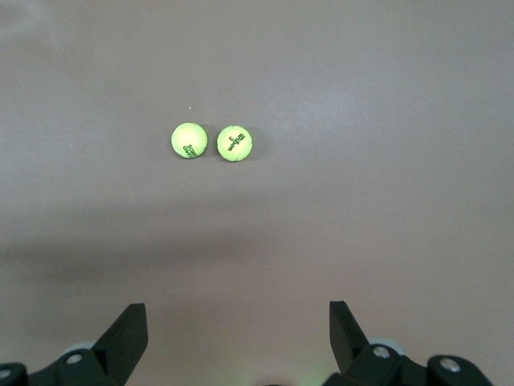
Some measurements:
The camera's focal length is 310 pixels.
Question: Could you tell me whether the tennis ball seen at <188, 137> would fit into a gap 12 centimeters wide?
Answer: Yes.

